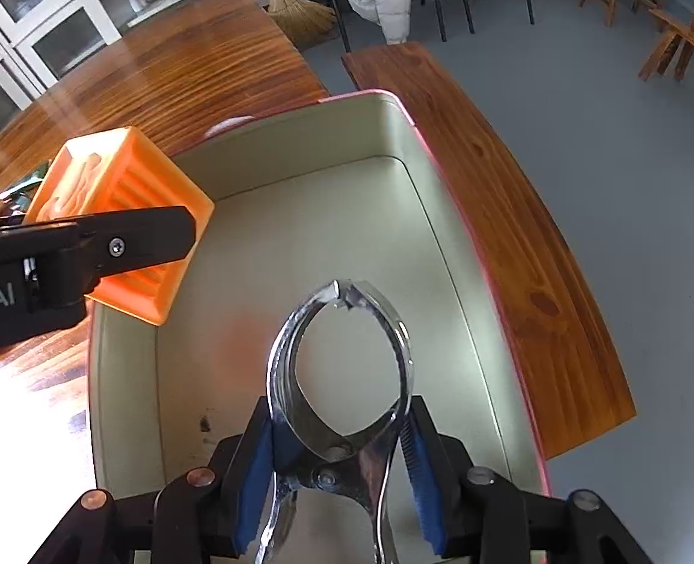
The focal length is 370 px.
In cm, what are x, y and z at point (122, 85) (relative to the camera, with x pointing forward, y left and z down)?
(40.5, 31.6, -29.2)

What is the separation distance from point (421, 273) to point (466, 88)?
59.61 inches

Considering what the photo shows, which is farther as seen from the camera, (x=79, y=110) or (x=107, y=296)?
(x=79, y=110)

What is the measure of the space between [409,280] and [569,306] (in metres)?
0.408

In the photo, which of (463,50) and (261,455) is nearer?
(261,455)

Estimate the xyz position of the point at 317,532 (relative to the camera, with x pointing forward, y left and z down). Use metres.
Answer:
(0.144, 0.013, 0.117)

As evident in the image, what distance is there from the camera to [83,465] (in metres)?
0.176

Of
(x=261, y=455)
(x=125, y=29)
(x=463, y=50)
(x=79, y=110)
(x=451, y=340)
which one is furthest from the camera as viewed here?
(x=463, y=50)

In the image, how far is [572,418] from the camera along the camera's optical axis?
16.04 inches

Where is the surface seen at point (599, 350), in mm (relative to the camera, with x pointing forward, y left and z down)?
(439, -367, 91)

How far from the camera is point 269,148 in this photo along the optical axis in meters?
0.216

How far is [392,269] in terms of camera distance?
201 mm

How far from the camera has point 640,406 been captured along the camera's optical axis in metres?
0.750

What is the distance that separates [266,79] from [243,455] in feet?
1.125

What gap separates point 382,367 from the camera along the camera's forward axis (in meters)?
0.179

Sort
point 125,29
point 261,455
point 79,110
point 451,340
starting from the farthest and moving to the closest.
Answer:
point 125,29
point 79,110
point 451,340
point 261,455

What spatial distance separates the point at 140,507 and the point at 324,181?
0.212 meters

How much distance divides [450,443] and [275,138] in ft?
0.630

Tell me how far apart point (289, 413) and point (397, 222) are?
5.54 inches

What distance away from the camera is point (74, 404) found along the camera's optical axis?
19.6cm

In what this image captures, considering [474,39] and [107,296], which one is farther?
[474,39]

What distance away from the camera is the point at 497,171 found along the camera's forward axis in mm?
602

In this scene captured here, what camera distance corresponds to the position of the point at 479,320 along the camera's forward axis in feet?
0.519
